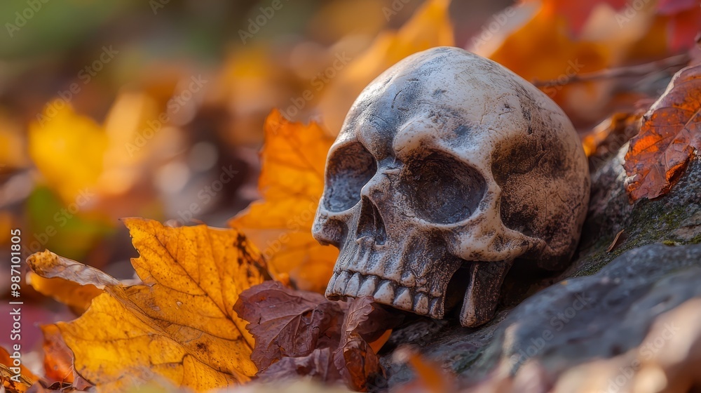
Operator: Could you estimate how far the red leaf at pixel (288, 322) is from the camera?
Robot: Around 36.9 cm.
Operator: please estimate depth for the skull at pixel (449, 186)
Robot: Around 37.6 cm.
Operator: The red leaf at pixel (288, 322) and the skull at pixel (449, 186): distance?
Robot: Around 8.2 cm.
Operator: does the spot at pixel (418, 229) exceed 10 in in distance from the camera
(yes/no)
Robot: Yes.
